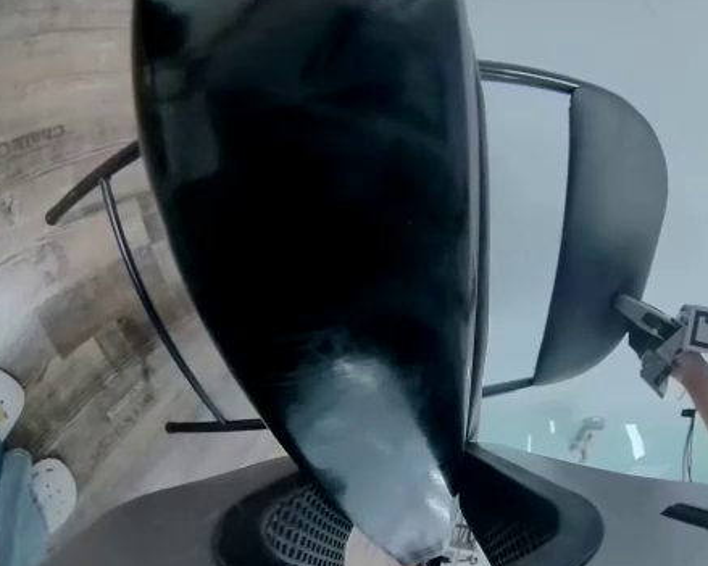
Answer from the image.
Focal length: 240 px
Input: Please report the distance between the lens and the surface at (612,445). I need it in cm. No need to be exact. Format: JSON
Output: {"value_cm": 48}
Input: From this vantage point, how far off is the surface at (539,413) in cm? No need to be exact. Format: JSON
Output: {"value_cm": 62}
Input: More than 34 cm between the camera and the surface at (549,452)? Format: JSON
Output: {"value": true}
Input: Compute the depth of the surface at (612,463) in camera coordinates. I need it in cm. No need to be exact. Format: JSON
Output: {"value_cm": 49}
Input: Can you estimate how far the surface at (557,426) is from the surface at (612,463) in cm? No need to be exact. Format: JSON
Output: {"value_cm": 47}
